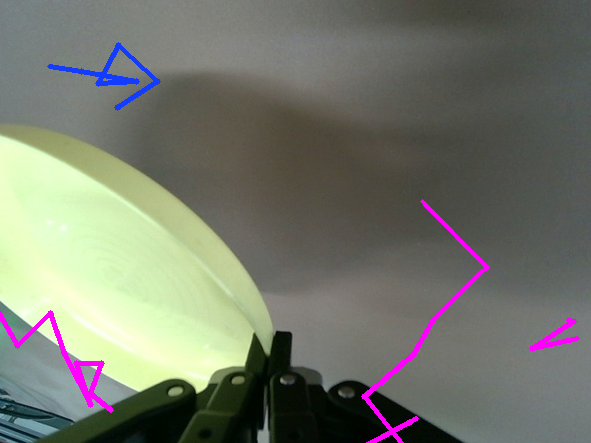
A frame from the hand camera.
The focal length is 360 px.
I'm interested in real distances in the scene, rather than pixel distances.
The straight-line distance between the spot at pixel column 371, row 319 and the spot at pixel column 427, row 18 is 22.2 cm.
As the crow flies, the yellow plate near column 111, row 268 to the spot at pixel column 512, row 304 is 25.4 cm.
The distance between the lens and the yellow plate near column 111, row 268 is 17.6 cm.
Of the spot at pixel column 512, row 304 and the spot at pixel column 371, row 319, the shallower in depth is the spot at pixel column 512, row 304.
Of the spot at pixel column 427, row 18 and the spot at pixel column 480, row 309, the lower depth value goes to the spot at pixel column 427, row 18.
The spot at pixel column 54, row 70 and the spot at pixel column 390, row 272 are 27.3 cm apart.
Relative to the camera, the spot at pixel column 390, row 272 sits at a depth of 26.1 cm.
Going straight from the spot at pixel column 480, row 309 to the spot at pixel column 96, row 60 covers 31.2 cm.
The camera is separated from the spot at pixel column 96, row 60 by 22.6 cm.
